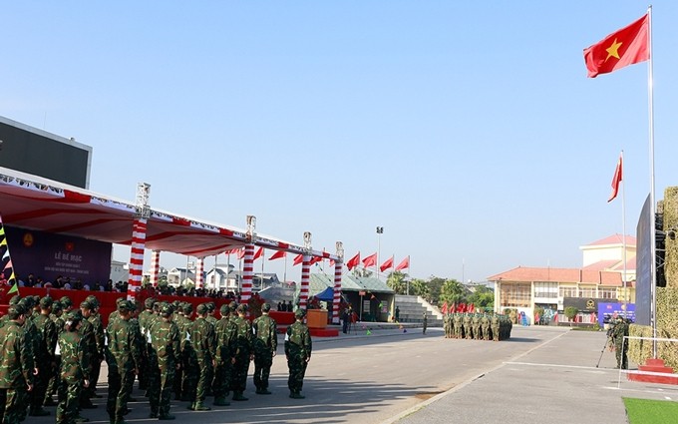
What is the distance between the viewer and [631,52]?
769 inches

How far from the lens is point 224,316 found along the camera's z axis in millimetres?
11938

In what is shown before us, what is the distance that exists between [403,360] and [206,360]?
12.4 metres

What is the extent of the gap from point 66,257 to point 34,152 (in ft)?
20.8

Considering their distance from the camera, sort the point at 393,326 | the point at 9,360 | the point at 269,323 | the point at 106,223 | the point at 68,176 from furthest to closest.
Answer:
the point at 393,326
the point at 68,176
the point at 106,223
the point at 269,323
the point at 9,360

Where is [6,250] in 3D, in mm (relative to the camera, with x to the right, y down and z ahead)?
(-10700, 1251, 21219)

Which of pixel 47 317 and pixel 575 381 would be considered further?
pixel 575 381

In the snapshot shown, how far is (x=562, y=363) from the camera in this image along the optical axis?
2336 cm

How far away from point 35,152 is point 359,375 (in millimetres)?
26448

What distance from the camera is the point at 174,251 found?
43531 mm

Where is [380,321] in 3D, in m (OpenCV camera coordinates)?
(3.70, 9.80, 58.91)

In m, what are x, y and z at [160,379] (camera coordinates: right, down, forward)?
(-2.70, 2.52, 9.94)

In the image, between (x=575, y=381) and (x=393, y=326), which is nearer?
(x=575, y=381)

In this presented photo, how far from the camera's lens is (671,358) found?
60.8ft

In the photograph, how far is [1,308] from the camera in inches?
635

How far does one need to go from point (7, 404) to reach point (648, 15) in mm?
19151

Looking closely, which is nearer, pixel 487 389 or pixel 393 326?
pixel 487 389

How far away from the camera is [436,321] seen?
67.3 m

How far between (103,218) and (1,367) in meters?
21.1

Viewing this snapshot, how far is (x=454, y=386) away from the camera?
613 inches

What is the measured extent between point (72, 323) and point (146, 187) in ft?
54.7

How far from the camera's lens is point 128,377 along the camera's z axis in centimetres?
919

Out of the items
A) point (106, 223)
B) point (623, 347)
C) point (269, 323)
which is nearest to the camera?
point (269, 323)
